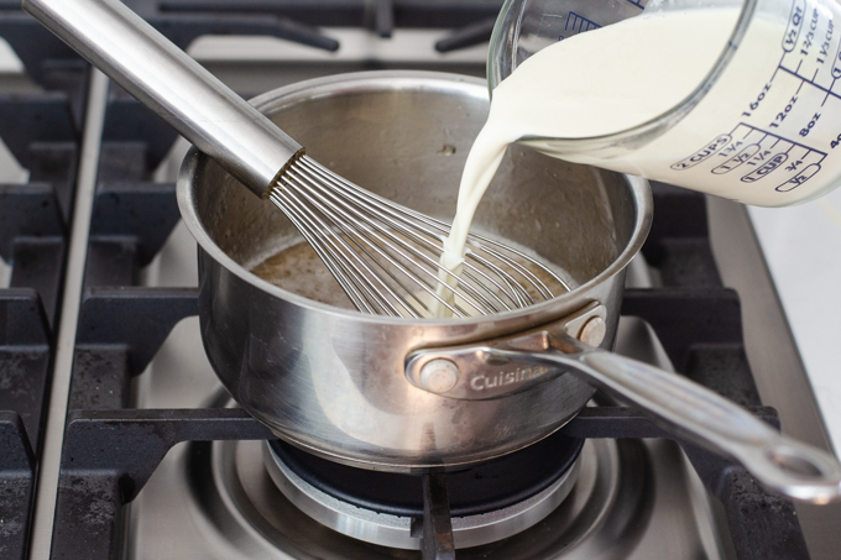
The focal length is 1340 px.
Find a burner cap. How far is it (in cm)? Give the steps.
Pixel: (460, 485)
Edges: (294, 472), (572, 465)
Size in the image = √((572 − 294)² + (472 − 465)²) = 278 px
Actual size ≈ 10.3 cm
Depth = focal length × actual size / size in the image = 1340 × 10.3 / 278 = 49.6 cm
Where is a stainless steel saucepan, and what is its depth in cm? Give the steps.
Pixel: (445, 359)
Edges: (178, 195), (836, 462)
Size in the image = √((836 − 178)² + (462 − 195)²) = 710 px
Actual size ≈ 24.3 cm
Depth = focal length × actual size / size in the image = 1340 × 24.3 / 710 = 45.9 cm
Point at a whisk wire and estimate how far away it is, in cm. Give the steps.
Pixel: (402, 252)
Edges: (271, 198), (550, 297)
Size in the image = √((550 − 271)² + (297 − 198)²) = 296 px
Actual size ≈ 11.6 cm
Depth = focal length × actual size / size in the image = 1340 × 11.6 / 296 = 52.5 cm
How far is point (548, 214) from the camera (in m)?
0.609
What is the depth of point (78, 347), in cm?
53.7
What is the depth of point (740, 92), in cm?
43.2
